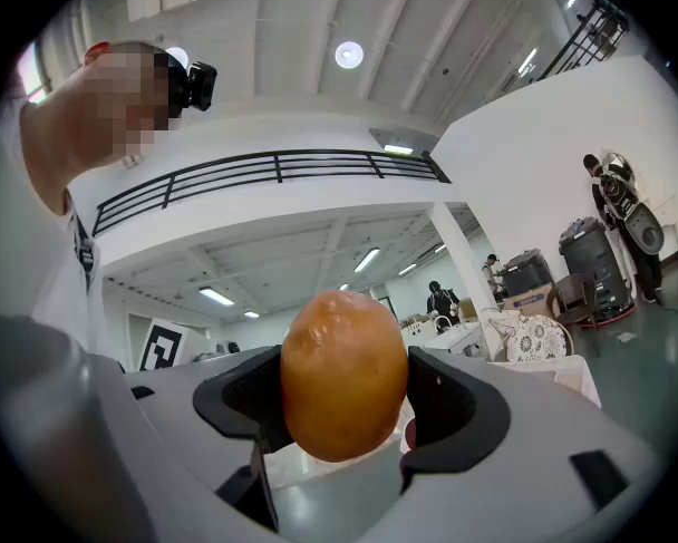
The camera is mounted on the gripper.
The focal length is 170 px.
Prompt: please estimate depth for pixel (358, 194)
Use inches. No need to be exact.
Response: Roughly 73 in from the viewpoint.

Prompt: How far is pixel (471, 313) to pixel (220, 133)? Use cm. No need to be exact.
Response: About 755 cm, straight-line.

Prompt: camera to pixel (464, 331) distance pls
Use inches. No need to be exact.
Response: Around 72 in.

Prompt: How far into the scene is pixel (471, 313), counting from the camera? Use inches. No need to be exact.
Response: 174 in, roughly.

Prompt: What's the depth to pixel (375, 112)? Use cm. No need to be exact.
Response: 315 cm or so.

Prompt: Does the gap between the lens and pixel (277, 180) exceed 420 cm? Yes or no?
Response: no

